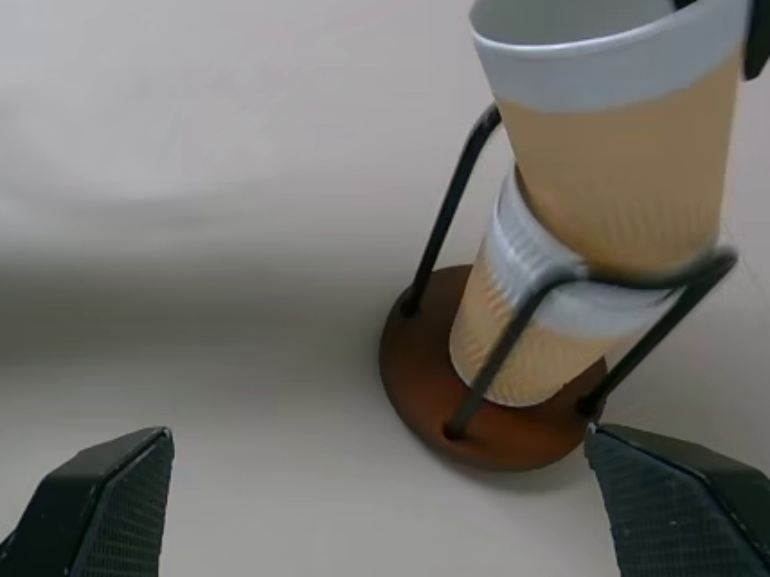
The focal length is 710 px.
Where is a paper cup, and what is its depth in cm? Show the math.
Pixel: (612, 83)
Endpoints: (497, 103), (733, 112)
Size in pixels = sqrt((733 - 497)^2 + (112 - 103)^2) = 236 px
Actual size ≈ 6.0 cm
Distance = focal length * actual size / size in pixels = 710 * 6.0 / 236 = 18.1 cm
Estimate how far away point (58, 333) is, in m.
0.316
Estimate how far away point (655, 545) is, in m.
0.084
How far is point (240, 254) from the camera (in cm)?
34.0
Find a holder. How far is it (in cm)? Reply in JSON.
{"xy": [484, 434], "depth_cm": 30.9}
